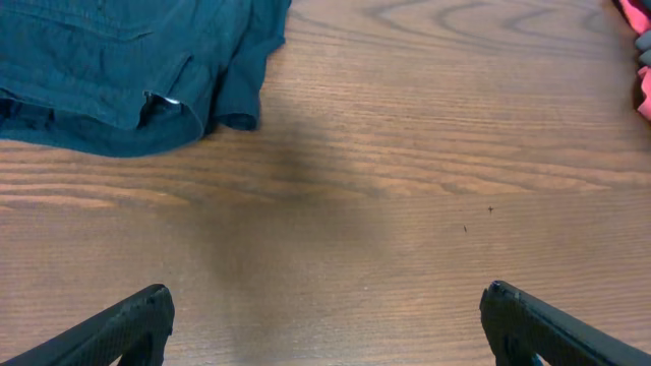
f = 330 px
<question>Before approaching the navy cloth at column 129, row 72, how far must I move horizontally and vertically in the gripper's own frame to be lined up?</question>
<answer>It's 7.1 in to the left and 1.2 in up in the gripper's frame.</answer>
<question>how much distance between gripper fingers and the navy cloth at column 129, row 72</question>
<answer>Distance is 11.9 in.</answer>
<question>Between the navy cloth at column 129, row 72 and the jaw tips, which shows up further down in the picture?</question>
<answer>In the picture, the jaw tips appear further down.</answer>
